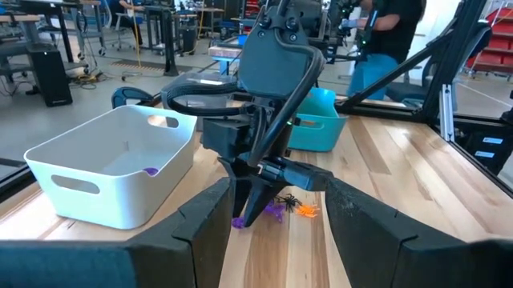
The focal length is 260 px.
hey which is nearer the gripper tips, the small black plastic spider or the white bin at pixel (x=88, y=164)?

The small black plastic spider

How much reach is still needed along the approach axis to get level with the teal bin at pixel (x=314, y=137)?

14.5 inches

In the left-right direction, how far is the teal bin at pixel (x=314, y=137) from the fingers?

3.7 inches to the right

